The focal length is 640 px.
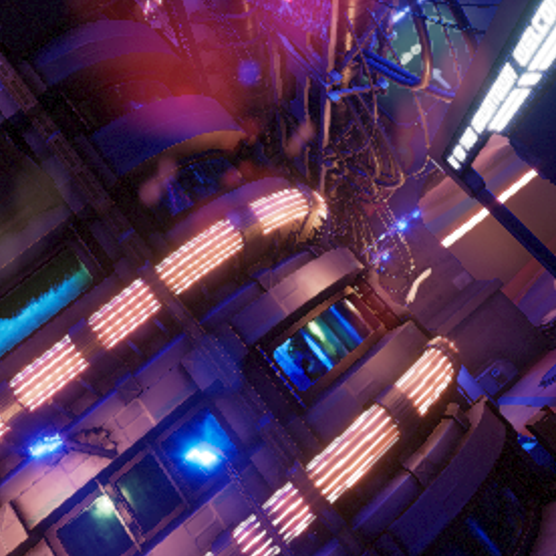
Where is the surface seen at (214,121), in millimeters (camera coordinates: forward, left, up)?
(15810, 1639, 4024)

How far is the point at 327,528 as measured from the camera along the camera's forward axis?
12.5 meters

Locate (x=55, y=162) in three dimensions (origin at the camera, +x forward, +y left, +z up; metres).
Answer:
(14.16, 5.10, 2.69)

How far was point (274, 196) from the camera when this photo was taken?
14.4 metres

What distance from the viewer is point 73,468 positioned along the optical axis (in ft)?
43.5

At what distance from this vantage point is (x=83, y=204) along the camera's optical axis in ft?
45.8

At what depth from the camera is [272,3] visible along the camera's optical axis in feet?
42.0

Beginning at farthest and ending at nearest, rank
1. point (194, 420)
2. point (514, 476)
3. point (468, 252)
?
point (468, 252) > point (514, 476) > point (194, 420)

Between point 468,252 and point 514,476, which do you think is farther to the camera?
point 468,252

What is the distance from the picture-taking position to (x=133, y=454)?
13.7m

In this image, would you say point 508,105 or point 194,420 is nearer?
point 508,105

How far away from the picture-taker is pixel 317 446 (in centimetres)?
1302

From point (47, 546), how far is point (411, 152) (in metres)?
28.8

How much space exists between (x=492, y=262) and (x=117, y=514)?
61097mm

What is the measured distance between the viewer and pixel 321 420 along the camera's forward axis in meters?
13.3

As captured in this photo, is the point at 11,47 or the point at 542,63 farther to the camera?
the point at 11,47

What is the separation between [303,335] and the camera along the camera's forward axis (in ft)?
47.6

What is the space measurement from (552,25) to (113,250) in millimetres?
10659

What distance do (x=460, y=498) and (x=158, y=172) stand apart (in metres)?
9.12

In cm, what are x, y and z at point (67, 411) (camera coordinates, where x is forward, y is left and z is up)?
(1329, 423, -252)

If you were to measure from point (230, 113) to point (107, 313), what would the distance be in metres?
7.19

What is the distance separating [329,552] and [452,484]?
2631 mm

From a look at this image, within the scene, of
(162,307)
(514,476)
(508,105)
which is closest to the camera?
(508,105)
